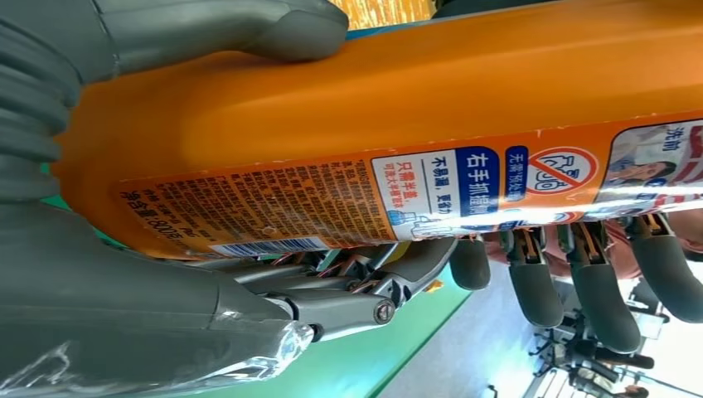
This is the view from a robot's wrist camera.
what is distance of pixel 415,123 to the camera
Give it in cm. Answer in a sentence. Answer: The camera sees pixel 415,123 at a depth of 9.1 cm.
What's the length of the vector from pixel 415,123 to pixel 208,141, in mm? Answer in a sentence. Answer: The direct distance between pixel 415,123 and pixel 208,141 works out to 54 mm.
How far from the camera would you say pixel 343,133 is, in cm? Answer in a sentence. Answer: Pixel 343,133 is at a depth of 9.4 cm.
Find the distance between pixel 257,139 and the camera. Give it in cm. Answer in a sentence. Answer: Pixel 257,139 has a depth from the camera of 9.7 cm.
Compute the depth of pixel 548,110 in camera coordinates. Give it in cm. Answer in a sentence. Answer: From where the picture was taken, pixel 548,110 is about 8.7 cm away.
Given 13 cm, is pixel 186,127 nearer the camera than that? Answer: yes
